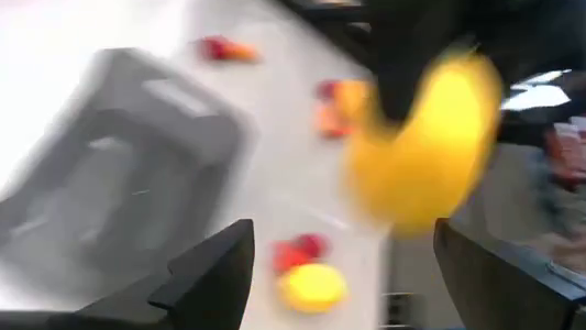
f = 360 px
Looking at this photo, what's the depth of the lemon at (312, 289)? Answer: approximately 36.2 cm
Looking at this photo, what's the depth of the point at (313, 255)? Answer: approximately 41.3 cm
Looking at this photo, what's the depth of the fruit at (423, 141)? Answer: approximately 12.4 cm
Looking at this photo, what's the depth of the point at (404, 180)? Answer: approximately 13.2 cm
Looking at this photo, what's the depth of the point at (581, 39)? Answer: approximately 14.8 cm
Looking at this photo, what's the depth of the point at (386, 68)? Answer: approximately 10.7 cm
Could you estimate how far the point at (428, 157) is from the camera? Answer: approximately 12.5 cm
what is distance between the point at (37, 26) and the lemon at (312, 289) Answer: approximately 37.2 cm
